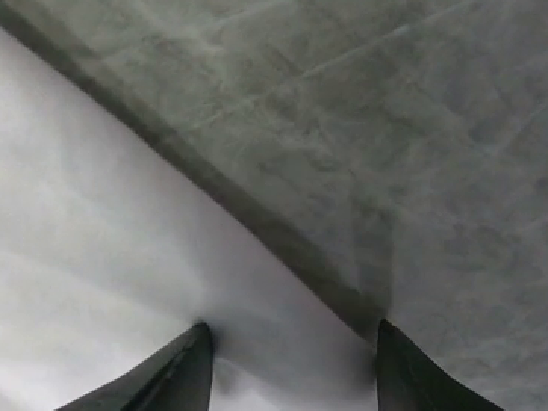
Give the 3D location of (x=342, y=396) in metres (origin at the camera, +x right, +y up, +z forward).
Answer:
(0.019, -0.053, 0.159)

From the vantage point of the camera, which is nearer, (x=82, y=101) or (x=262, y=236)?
(x=82, y=101)

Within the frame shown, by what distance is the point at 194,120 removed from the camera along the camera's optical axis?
110 millimetres

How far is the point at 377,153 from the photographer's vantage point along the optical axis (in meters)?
0.11

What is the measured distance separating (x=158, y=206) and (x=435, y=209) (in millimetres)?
57

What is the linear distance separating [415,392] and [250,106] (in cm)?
5.7

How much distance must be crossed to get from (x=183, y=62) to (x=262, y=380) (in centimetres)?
8.9

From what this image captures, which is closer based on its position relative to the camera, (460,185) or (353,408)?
(460,185)

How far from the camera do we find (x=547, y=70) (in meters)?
0.10

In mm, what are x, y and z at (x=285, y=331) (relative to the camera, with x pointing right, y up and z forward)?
(3, -31, 143)

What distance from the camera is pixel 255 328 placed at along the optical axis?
142 mm

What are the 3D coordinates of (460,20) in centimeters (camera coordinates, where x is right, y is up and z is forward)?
(3.0, 3.0, 9.7)

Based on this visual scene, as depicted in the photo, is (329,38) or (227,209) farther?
(227,209)

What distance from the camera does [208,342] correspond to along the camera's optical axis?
139mm

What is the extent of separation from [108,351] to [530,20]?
0.395ft

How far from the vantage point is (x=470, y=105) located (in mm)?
107

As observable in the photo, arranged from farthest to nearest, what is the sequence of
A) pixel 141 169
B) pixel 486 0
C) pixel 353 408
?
pixel 353 408 > pixel 141 169 > pixel 486 0

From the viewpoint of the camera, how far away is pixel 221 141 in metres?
0.11

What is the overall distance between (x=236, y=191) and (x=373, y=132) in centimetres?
2.9

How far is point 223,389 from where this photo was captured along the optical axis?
0.16 m

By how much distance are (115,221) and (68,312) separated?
0.03 meters

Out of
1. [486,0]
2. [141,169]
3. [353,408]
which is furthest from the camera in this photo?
[353,408]

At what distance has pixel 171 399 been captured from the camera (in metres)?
0.11
